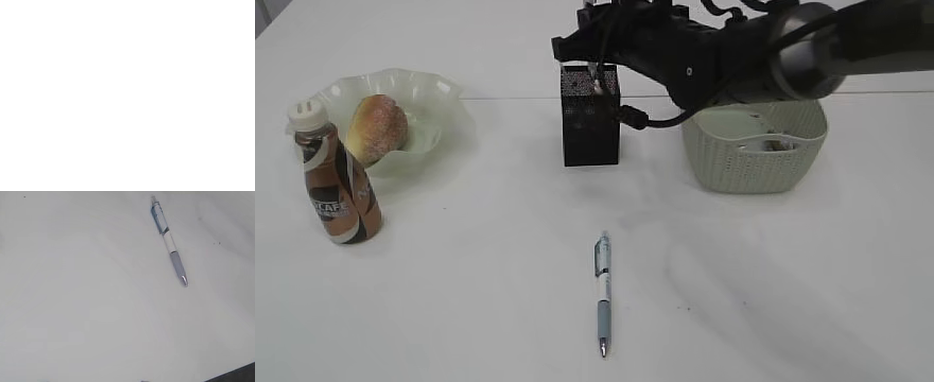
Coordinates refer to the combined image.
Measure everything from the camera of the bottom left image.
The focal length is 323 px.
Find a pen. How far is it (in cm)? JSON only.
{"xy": [169, 239], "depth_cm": 47.8}
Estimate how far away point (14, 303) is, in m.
0.424
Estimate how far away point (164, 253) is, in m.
0.478
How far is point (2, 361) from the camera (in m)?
0.404
